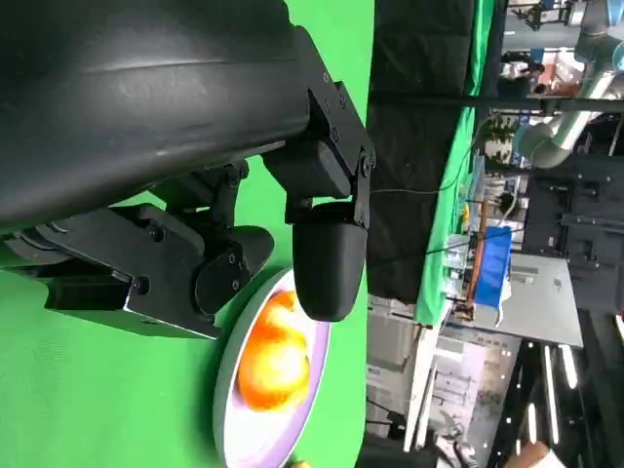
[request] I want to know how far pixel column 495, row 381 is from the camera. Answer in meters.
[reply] 5.974 m.
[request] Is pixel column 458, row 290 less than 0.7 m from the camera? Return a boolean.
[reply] False
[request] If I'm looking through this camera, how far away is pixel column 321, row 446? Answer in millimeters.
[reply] 563 mm.
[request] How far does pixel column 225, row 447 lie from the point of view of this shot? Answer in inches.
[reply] 10.5 in.
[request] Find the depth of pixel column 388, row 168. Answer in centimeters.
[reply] 93.0 cm.
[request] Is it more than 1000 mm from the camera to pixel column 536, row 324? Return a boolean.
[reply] True
